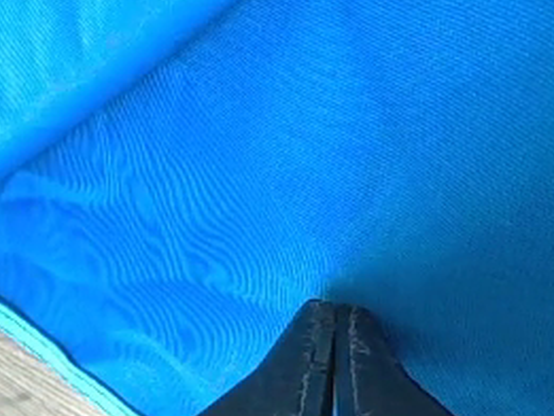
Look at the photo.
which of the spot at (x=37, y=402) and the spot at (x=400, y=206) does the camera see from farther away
The spot at (x=37, y=402).
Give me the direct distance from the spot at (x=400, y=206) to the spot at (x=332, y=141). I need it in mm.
16 mm.
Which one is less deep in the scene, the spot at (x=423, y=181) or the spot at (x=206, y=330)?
The spot at (x=423, y=181).
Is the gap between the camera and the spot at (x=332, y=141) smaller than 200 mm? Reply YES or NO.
YES.
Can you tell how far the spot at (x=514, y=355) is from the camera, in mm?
127 mm.
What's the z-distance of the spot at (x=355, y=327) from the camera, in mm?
127 mm.
